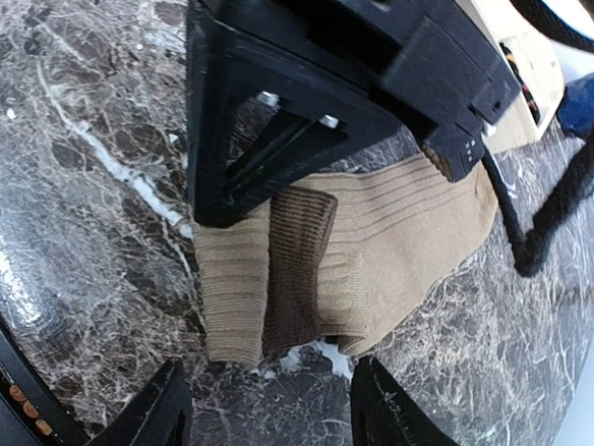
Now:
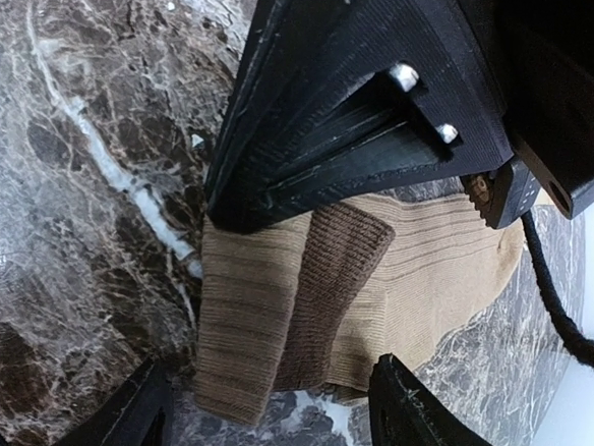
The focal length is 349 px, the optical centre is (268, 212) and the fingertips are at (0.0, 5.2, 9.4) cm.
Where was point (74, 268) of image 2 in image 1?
[95, 239]
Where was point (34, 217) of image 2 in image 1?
[63, 207]
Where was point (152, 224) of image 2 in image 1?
[148, 201]
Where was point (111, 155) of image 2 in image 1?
[113, 157]
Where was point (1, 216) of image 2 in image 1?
[39, 209]
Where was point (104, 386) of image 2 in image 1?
[125, 331]
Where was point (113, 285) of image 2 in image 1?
[125, 249]
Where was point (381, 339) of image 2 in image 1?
[363, 291]
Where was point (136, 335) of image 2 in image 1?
[146, 286]
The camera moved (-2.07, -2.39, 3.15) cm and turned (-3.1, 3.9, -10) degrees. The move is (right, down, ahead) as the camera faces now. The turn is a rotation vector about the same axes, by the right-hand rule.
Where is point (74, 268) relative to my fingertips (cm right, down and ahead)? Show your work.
Match in image 1: (95, 239)
Lens distortion: too large to triangulate
Estimated depth ≈ 8.6 cm
Right of the camera ≈ -5.4 cm
Down from the camera ≈ 1.6 cm
From the fingertips = (right, down, depth) - fingertips = (-5.4, 1.6, 8.6) - (0.0, 5.2, 9.4) = (-5.4, -3.6, -0.8) cm
Would the fingertips close on that exact spot? no
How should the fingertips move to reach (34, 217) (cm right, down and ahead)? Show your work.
Match in image 1: (63, 207)
Lens distortion: too large to triangulate
Estimated depth ≈ 8.0 cm
Right of the camera ≈ -6.4 cm
Down from the camera ≈ 0.1 cm
From the fingertips = (right, down, depth) - fingertips = (-6.4, 0.1, 8.0) - (0.0, 5.2, 9.4) = (-6.4, -5.1, -1.4) cm
Would the fingertips close on that exact spot? no
